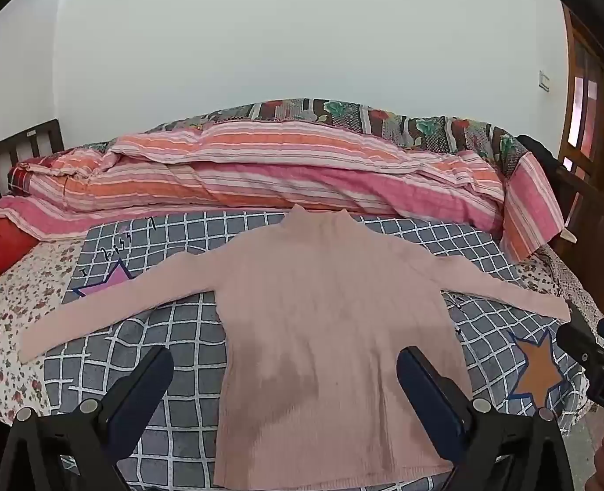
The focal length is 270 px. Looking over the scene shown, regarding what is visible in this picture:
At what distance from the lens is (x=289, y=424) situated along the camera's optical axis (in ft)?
0.783

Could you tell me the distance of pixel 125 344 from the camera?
0.288 meters

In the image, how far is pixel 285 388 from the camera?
26.6cm

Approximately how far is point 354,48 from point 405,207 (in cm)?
50.2

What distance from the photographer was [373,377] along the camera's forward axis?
0.282 m

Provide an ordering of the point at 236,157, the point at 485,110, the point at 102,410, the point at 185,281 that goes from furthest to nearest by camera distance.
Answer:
the point at 485,110 > the point at 236,157 > the point at 185,281 > the point at 102,410

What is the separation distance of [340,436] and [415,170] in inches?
23.82

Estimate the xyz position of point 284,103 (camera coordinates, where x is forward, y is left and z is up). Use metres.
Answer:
(0.683, 0.043, 0.399)

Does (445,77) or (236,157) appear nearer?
(236,157)

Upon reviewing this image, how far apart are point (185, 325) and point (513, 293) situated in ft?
2.041

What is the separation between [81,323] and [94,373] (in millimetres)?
106

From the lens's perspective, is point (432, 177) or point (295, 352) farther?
point (432, 177)

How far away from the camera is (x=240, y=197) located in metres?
0.607

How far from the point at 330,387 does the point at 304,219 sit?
345 mm

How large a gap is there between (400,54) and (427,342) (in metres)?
0.801

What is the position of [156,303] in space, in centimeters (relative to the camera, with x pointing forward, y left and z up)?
(35.4, 21.7, -8.3)

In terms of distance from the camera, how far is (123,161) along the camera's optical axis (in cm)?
58.4

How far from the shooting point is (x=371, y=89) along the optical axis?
2.289 ft

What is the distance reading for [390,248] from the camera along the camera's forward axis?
53.9 centimetres

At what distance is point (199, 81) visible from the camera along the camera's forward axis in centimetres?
69.5

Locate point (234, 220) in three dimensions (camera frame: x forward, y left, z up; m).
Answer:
(0.548, 0.139, 0.053)

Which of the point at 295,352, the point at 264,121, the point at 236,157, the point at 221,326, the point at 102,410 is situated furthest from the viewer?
the point at 264,121

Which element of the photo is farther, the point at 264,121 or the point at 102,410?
the point at 264,121
